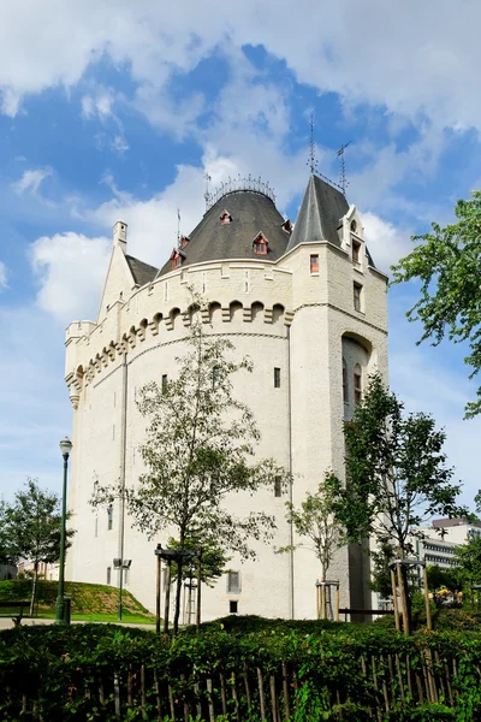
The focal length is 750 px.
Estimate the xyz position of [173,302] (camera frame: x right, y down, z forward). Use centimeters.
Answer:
(-383, -334, 4300)

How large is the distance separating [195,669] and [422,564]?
1846cm

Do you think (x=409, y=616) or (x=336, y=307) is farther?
(x=336, y=307)

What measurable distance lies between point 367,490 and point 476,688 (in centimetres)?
1523

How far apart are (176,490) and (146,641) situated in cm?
1554

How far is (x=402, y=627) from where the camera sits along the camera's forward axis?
80.1ft

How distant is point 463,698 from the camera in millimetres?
10500

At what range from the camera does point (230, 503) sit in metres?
39.1

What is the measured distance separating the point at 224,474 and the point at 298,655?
15026 millimetres

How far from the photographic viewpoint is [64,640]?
807 cm

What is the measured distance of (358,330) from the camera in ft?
140

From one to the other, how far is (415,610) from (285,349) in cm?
1675

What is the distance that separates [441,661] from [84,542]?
1639 inches

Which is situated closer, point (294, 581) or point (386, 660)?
point (386, 660)

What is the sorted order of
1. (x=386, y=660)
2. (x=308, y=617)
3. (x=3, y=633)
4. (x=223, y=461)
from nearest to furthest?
(x=3, y=633) → (x=386, y=660) → (x=223, y=461) → (x=308, y=617)

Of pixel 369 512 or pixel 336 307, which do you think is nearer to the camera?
pixel 369 512

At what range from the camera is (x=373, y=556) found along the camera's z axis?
1447 inches

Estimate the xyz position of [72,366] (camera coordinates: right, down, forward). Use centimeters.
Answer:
(-1256, 41, 5619)

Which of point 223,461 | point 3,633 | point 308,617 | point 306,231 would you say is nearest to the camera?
point 3,633

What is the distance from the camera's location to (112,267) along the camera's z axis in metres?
56.4

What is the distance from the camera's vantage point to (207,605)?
37.7 metres

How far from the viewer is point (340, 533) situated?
3288cm

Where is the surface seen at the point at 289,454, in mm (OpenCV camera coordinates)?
(2597, 4969, 40000)
